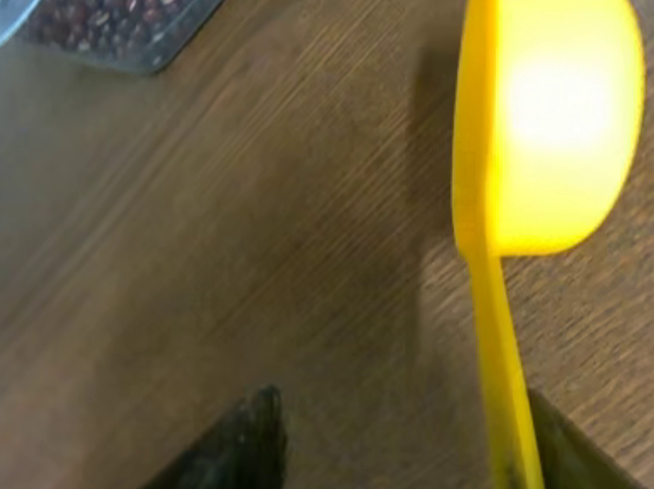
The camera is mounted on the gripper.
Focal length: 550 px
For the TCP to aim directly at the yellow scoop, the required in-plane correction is 2.9 centimetres right and 5.5 centimetres up.
